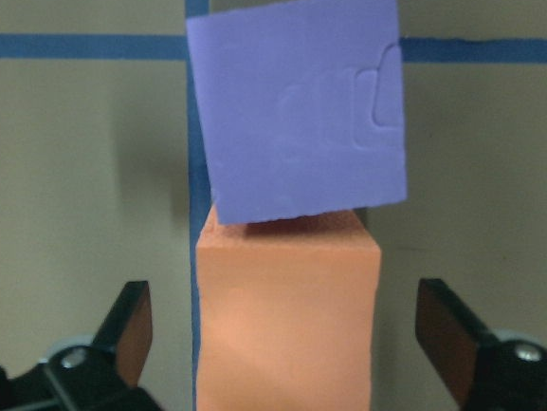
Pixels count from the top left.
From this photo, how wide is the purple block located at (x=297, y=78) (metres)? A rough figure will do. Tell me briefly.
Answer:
Somewhere near 0.06 m.
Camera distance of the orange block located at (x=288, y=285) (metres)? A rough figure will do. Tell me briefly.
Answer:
Roughly 0.14 m.
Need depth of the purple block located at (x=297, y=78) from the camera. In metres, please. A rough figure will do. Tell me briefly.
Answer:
The camera is 0.12 m from the purple block located at (x=297, y=78).
